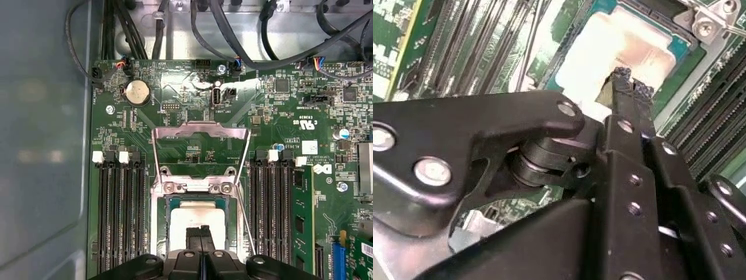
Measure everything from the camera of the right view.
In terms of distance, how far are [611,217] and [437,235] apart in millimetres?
32

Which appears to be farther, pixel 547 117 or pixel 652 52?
pixel 652 52

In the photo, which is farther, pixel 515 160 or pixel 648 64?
pixel 648 64

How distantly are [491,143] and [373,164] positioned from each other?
0.029 m

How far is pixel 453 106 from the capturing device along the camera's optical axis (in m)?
0.091

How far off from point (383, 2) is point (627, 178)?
14.1cm

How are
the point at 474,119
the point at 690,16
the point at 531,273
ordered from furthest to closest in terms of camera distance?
the point at 690,16
the point at 474,119
the point at 531,273

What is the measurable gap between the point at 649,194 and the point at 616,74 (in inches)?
3.09

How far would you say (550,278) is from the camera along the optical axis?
6.6 cm

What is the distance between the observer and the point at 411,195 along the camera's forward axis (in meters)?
0.066

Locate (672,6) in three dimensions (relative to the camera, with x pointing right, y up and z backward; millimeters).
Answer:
(47, 56, -161)

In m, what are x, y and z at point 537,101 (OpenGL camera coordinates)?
(-0.006, 0.010, -0.109)

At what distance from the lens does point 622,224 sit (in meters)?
0.075

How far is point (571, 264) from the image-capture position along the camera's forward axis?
0.071 metres

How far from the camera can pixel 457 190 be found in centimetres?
7.1

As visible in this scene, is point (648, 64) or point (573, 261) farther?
point (648, 64)

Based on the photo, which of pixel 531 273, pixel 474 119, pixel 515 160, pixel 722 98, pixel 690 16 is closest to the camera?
pixel 531 273

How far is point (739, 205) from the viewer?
0.110m

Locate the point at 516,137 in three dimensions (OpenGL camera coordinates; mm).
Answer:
(-10, 1, -98)

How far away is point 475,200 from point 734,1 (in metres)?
0.131

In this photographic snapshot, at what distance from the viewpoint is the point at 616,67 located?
16.0 cm

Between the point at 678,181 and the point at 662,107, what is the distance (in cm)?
8.7

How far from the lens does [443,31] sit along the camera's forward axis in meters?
0.174
